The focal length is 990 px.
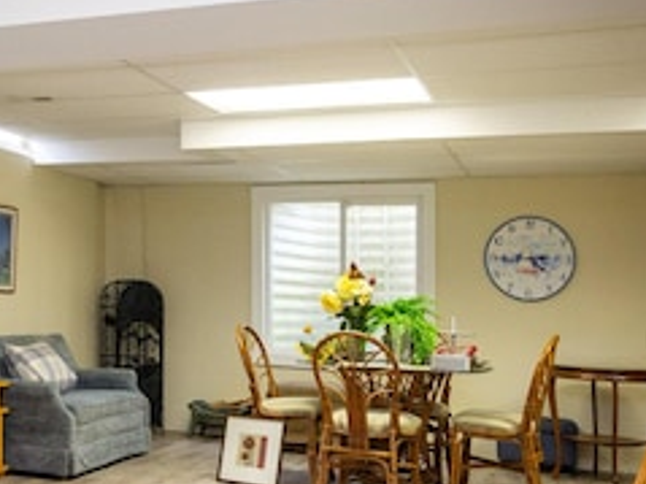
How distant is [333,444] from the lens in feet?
17.9

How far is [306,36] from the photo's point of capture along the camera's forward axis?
12.4ft

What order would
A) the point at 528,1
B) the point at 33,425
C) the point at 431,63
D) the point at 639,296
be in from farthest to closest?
1. the point at 639,296
2. the point at 33,425
3. the point at 431,63
4. the point at 528,1

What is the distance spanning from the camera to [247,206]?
8.32 m

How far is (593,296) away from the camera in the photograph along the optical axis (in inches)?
300

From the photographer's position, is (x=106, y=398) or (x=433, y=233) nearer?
(x=106, y=398)

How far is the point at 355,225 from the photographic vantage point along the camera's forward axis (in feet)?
26.7

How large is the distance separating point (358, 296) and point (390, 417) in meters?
0.74

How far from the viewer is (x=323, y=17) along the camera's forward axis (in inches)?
140

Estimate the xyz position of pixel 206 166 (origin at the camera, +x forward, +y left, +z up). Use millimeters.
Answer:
(7331, 861, 555)

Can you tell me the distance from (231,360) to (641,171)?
3329 millimetres

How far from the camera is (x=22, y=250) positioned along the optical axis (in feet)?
22.9

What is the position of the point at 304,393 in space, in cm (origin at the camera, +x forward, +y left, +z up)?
(777, 15, -118)

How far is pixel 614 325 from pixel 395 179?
1.89m

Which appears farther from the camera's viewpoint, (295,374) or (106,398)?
(295,374)

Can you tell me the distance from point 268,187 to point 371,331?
2.79 meters

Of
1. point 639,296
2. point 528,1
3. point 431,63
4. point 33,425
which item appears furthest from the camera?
point 639,296

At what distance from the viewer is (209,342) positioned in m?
8.25

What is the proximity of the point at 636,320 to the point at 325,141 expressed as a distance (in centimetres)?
284

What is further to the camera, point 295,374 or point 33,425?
point 295,374

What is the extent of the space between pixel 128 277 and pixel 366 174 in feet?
7.27

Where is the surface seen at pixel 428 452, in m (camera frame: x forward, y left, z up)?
(6.13, -0.62, -1.28)

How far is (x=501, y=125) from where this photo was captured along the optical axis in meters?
5.84
